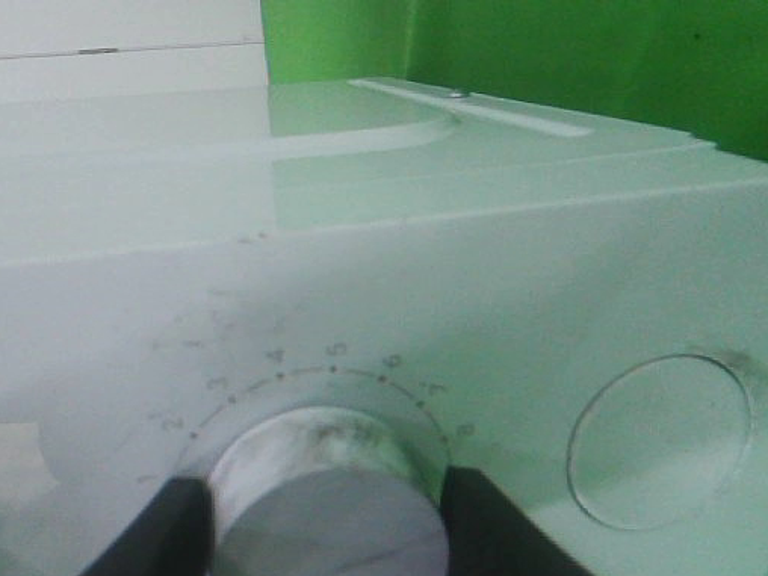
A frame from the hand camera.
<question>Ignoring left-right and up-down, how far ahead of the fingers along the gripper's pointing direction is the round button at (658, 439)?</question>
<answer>0.017 metres</answer>
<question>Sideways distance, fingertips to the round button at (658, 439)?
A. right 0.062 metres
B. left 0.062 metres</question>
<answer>A</answer>
